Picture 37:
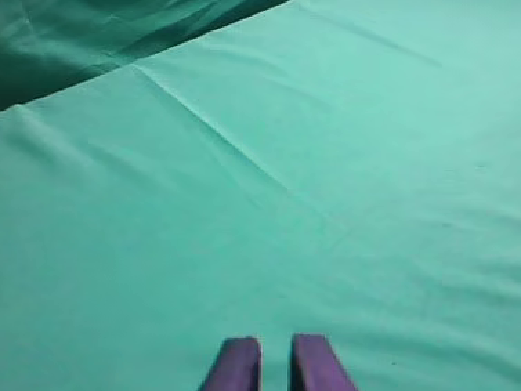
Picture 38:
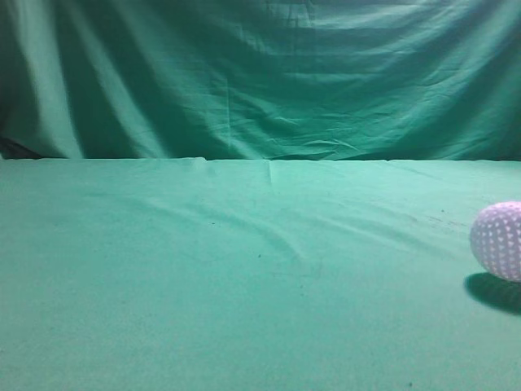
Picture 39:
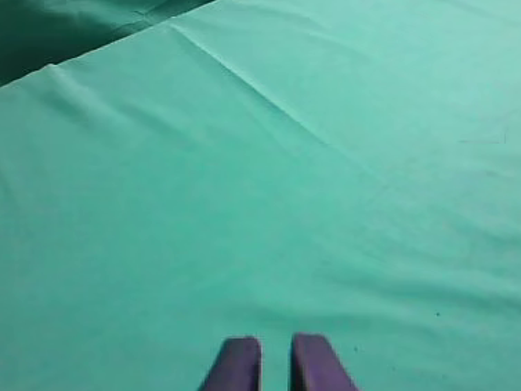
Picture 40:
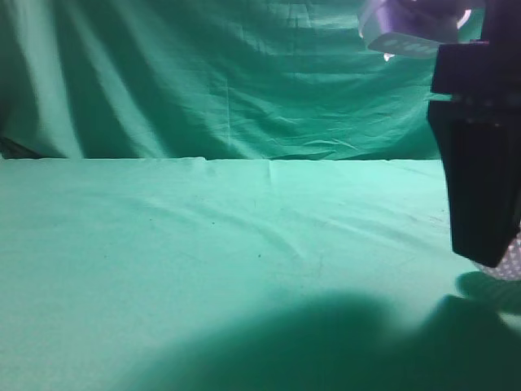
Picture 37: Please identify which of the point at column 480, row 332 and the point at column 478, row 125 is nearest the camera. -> Should be the point at column 480, row 332.
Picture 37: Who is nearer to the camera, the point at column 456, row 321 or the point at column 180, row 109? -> The point at column 456, row 321.
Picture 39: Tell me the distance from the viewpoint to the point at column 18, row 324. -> It's roughly 43.2 cm from the lens.
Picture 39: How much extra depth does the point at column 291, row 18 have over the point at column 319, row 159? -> Depth difference is 17.9 cm.
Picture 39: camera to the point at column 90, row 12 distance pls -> Roughly 71.5 cm from the viewpoint.
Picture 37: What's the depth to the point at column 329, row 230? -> I'd estimate 50.2 cm.
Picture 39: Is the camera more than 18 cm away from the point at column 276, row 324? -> Yes.
